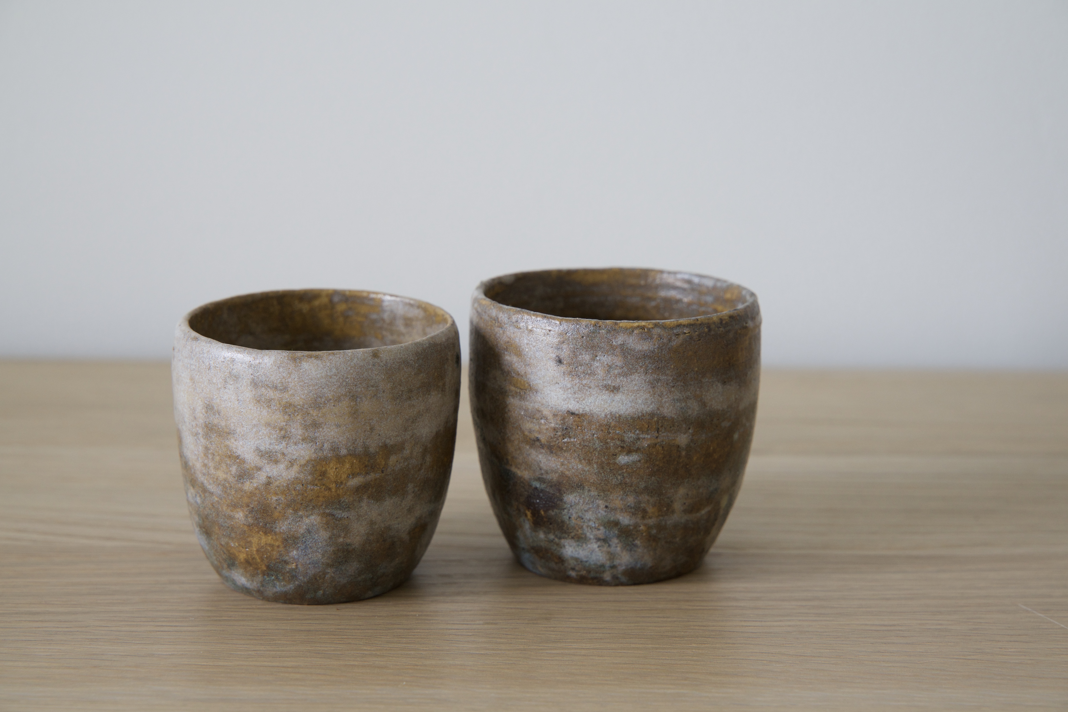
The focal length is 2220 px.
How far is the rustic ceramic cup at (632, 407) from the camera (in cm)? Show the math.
Edge pixels: (614, 267), (614, 585)
Actual span ≈ 9.6 cm
Span in pixels = 585 − 267 = 318 px
Depth = focal length × actual span / span in pixels = 2220 × 9.6 / 318 = 67.0 cm
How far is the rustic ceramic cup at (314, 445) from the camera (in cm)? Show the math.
Edge pixels: (314, 289), (314, 603)
Actual span ≈ 9.2 cm
Span in pixels = 603 − 289 = 314 px
Depth = focal length × actual span / span in pixels = 2220 × 9.2 / 314 = 65.0 cm
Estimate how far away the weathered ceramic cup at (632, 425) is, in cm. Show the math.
Edge pixels: (615, 267), (615, 585)
Actual span ≈ 9.6 cm
Span in pixels = 585 − 267 = 318 px
Depth = focal length × actual span / span in pixels = 2220 × 9.6 / 318 = 67.0 cm
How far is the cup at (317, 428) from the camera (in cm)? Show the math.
Edge pixels: (315, 288), (315, 603)
Actual span ≈ 9.3 cm
Span in pixels = 603 − 288 = 315 px
Depth = focal length × actual span / span in pixels = 2220 × 9.3 / 315 = 65.5 cm
